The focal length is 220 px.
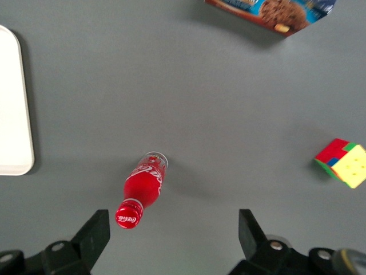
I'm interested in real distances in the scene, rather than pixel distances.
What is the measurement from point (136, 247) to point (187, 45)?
413 mm

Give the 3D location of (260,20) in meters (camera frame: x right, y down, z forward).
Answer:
(0.121, -0.191, 0.356)

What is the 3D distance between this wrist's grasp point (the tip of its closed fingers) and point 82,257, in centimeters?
6.3

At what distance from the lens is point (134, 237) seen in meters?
0.46

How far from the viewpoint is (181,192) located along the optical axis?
438 mm

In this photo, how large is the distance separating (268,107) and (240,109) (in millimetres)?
53

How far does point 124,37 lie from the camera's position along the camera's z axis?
380mm

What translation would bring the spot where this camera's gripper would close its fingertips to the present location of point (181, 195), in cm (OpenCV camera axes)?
(0.2, 6.2, 28.4)

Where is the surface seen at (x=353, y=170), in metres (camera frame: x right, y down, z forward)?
(0.282, 0.056, 0.366)

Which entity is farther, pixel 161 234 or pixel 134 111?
pixel 161 234

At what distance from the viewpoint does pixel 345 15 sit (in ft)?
1.23

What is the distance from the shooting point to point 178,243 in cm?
46.0

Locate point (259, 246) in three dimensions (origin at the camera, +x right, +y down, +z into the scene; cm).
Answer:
(3.3, 4.9, 9.9)

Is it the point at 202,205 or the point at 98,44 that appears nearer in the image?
the point at 98,44

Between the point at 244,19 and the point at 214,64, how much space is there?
3.48 inches

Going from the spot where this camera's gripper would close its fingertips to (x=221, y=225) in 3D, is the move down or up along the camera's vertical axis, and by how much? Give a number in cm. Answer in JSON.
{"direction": "down", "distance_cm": 12.7}

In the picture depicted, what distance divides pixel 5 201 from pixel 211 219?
416mm

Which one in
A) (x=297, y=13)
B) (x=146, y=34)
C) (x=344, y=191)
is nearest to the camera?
(x=297, y=13)

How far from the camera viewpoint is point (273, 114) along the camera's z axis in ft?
1.34

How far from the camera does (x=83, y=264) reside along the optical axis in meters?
0.09

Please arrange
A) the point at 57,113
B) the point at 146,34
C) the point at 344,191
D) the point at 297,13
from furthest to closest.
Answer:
the point at 344,191 > the point at 57,113 > the point at 146,34 > the point at 297,13

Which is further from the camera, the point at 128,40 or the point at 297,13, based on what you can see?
the point at 128,40

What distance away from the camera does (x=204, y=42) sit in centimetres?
38.2

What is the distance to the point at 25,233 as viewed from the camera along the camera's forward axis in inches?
17.83

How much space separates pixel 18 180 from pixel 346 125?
2.115 feet

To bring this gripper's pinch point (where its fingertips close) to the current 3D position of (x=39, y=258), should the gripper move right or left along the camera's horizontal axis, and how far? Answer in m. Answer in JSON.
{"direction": "left", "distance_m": 0.052}

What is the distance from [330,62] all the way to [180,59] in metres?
0.27
